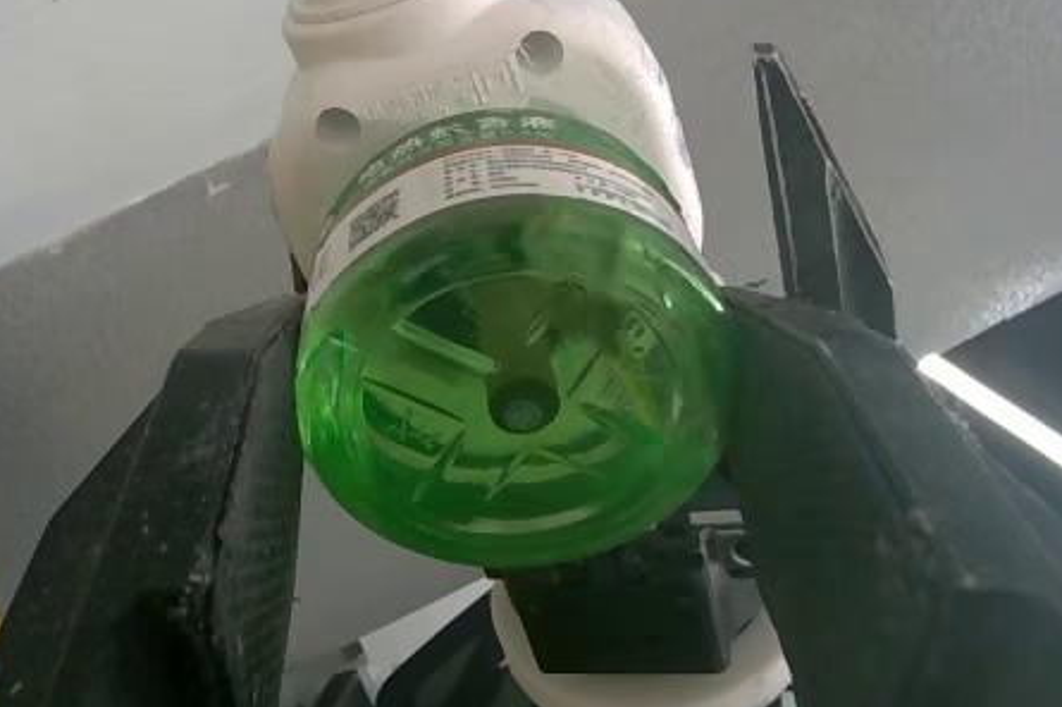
Question: For a 62 mm opening, is the translucent green bottle narrow enough? Return JSON.
Answer: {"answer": true}

Question: Please report the distance between the lens and the translucent green bottle. Report lengths in mm. Return JSON.
Answer: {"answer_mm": 89}

